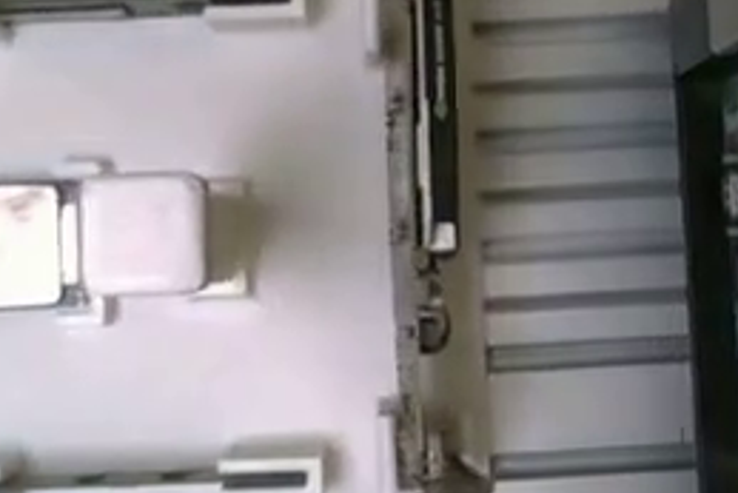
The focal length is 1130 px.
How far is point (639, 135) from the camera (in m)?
0.415
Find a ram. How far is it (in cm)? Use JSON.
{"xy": [431, 126], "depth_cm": 33.4}
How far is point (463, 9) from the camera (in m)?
0.417
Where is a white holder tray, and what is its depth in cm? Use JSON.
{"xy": [166, 86], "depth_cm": 40.8}
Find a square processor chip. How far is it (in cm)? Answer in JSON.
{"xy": [7, 240], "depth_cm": 39.3}
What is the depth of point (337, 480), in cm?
40.1
